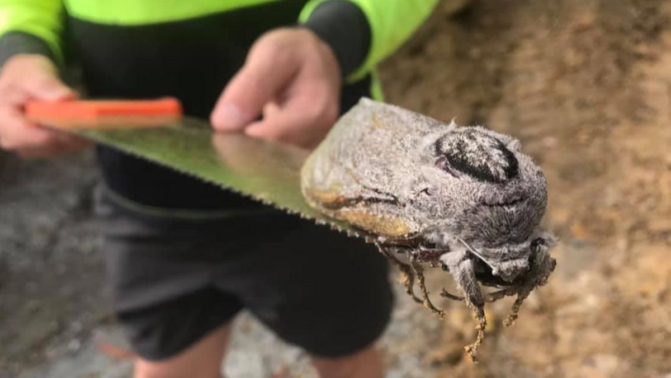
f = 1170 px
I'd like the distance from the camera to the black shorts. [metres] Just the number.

1.37

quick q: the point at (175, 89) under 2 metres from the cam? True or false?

true

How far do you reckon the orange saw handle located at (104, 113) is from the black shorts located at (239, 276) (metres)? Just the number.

0.33

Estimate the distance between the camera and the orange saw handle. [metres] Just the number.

1.10

